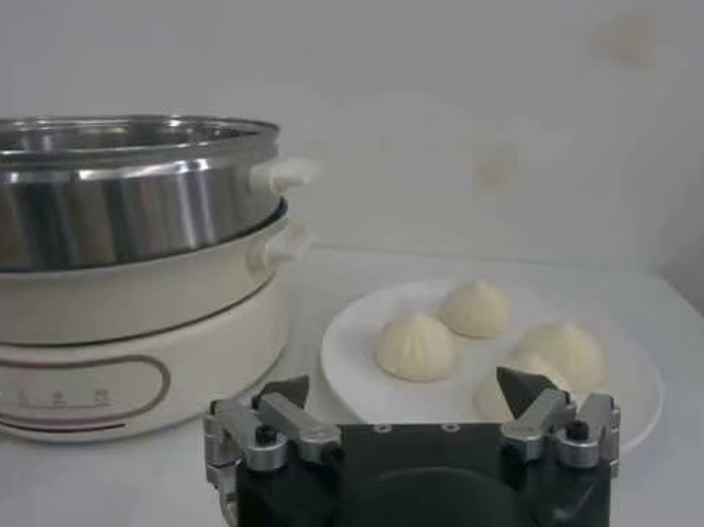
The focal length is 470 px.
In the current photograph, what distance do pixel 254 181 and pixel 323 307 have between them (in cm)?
25.3

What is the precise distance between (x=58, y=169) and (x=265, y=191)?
0.461 ft

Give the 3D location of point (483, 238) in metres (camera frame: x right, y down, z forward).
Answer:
(0.211, -0.040, 0.744)

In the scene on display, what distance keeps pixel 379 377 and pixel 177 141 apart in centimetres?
34.6

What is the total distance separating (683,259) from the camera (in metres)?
0.692

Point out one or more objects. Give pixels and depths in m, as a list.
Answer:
- plate (353, 358): 0.463 m
- baozi (419, 347): 0.447 m

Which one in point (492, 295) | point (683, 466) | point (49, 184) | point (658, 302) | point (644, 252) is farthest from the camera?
point (644, 252)

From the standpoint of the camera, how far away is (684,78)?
60.7 cm

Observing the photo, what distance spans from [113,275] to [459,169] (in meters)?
0.527

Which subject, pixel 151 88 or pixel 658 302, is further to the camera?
pixel 151 88

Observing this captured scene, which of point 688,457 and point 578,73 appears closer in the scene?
point 688,457

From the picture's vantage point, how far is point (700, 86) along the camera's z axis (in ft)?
1.993

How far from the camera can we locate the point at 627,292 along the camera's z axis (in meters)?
0.631

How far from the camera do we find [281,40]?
719 mm

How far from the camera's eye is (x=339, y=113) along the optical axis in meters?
0.727

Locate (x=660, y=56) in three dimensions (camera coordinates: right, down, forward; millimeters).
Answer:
(412, -277, 605)

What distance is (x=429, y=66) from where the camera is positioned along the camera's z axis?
2.204 ft

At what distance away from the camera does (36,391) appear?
1.138 feet
